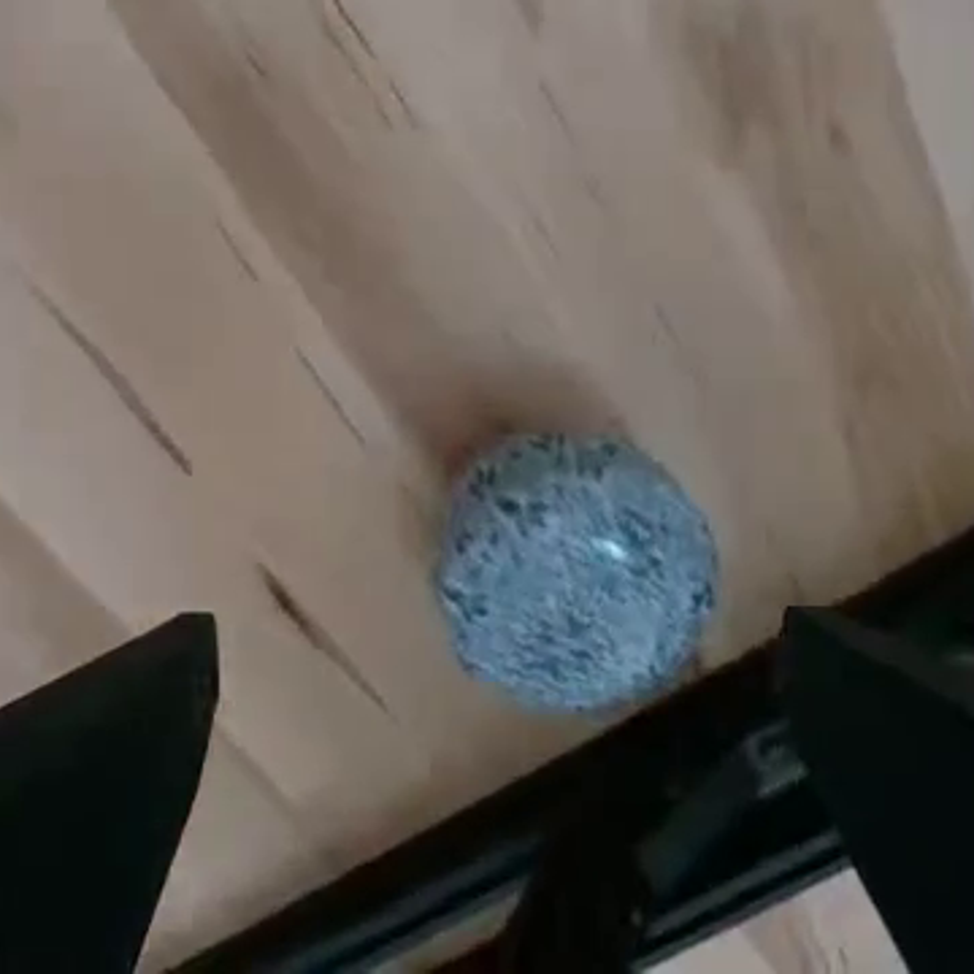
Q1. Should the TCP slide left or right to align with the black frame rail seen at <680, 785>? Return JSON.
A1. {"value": "right"}

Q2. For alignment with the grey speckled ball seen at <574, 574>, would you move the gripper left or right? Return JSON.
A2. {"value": "right"}

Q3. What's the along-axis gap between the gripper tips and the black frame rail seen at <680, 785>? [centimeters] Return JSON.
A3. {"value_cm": 9.6}

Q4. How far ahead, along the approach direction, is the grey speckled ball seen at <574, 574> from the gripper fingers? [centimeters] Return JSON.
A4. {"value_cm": 7.2}

